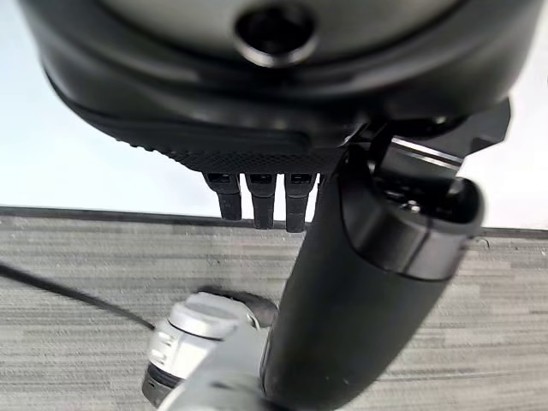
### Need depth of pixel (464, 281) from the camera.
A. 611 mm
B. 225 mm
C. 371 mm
A.

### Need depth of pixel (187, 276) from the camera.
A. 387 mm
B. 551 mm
B.

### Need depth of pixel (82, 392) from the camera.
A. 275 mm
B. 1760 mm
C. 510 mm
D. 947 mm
C.

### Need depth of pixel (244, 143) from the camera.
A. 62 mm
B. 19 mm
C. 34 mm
A.

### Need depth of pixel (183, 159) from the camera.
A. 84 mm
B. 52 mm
A.

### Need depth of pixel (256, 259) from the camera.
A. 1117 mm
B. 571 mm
B.

